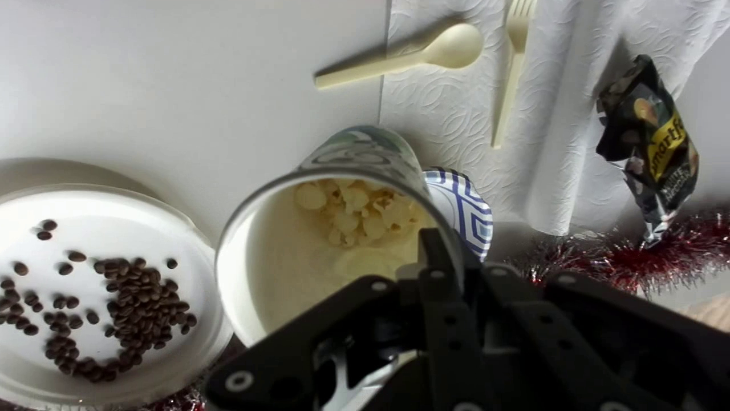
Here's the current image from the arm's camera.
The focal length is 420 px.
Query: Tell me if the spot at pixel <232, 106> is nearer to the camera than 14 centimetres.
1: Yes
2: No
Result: 2
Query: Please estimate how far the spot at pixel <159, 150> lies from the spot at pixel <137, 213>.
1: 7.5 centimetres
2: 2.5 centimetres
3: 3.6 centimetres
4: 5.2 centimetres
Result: 4
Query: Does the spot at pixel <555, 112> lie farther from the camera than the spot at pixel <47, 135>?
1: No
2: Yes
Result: 2
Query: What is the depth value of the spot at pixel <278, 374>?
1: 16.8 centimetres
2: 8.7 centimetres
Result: 2
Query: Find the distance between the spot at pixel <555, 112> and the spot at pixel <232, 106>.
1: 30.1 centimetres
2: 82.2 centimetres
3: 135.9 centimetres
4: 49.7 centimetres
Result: 1
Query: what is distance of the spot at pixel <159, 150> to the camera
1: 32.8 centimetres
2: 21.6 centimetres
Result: 1
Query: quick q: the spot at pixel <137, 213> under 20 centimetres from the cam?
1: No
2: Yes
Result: 1
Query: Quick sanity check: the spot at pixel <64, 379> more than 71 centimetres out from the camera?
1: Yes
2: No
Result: 2
